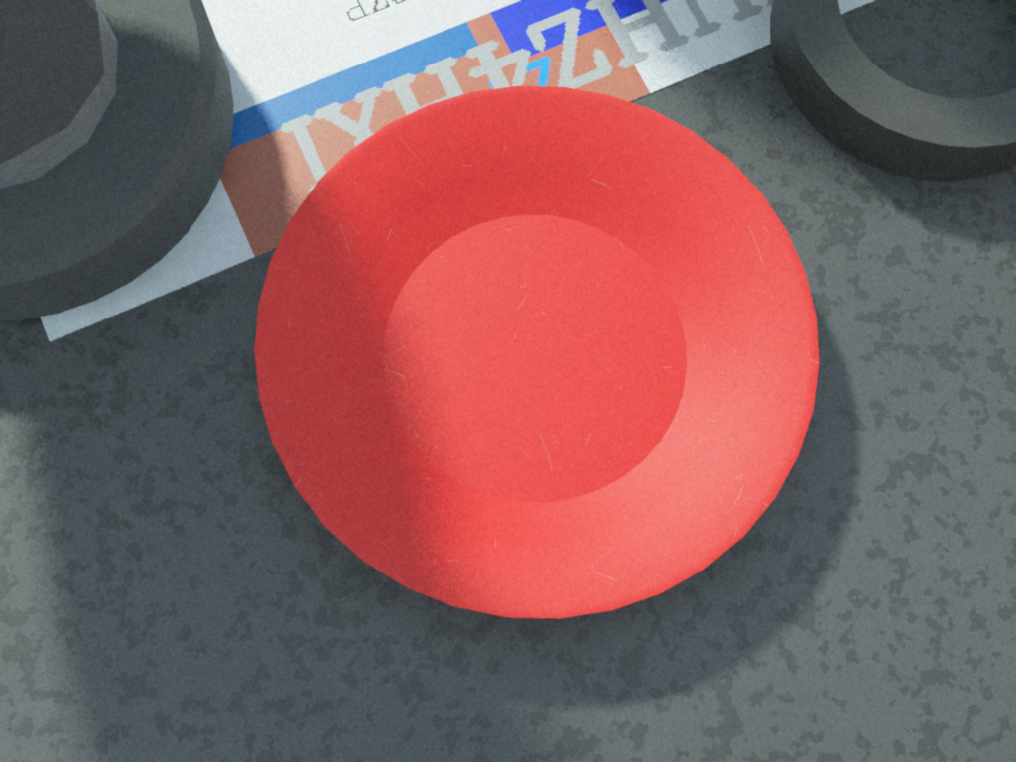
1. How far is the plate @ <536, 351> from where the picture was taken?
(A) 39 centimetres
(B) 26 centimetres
A
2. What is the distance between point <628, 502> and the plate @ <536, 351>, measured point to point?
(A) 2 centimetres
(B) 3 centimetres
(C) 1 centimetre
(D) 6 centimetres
D
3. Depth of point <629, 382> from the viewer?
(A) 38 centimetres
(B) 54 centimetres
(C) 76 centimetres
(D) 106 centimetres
A
